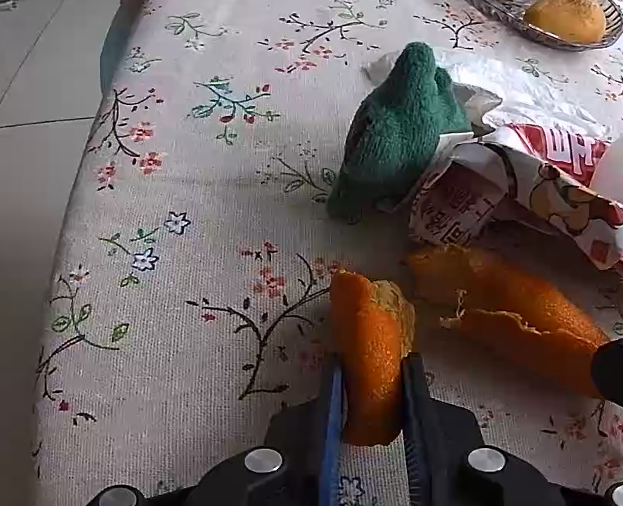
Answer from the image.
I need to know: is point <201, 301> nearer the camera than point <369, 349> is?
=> No
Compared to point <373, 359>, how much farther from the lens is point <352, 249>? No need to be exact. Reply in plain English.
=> Close to 53 millimetres.
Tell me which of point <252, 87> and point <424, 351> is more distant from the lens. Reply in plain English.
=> Looks like point <252, 87>.
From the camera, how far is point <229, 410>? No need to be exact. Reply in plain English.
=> It's 131 millimetres away.
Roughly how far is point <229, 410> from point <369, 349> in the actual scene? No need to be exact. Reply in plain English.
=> My estimate is 47 millimetres.
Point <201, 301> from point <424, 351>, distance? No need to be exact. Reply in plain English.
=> I get 72 millimetres.
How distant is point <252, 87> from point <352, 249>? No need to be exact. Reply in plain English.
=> Around 93 millimetres, point to point.
